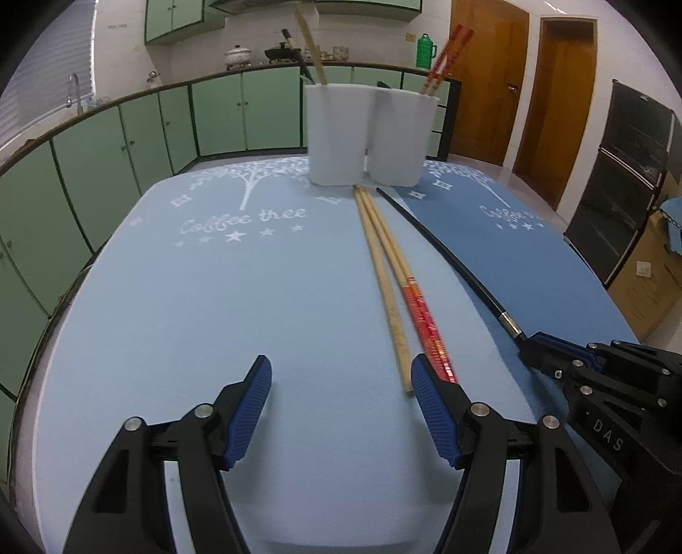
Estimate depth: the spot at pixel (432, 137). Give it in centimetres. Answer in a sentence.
The estimated depth of the spot at pixel (432, 137) from the camera is 173.3 cm.
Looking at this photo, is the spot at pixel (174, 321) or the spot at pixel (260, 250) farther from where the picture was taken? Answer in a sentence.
Of the two, the spot at pixel (174, 321) and the spot at pixel (260, 250), the farther is the spot at pixel (260, 250).
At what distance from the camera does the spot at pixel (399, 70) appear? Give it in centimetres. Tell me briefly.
The depth of the spot at pixel (399, 70) is 135.3 cm.
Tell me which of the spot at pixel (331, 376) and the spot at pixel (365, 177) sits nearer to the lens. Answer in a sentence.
In the comparison between the spot at pixel (331, 376) and the spot at pixel (365, 177), the closer to the camera is the spot at pixel (331, 376).
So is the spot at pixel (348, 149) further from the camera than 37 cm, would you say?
Nope.
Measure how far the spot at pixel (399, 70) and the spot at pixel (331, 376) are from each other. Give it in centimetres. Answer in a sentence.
The segment joining the spot at pixel (399, 70) and the spot at pixel (331, 376) has a length of 207.6 cm.
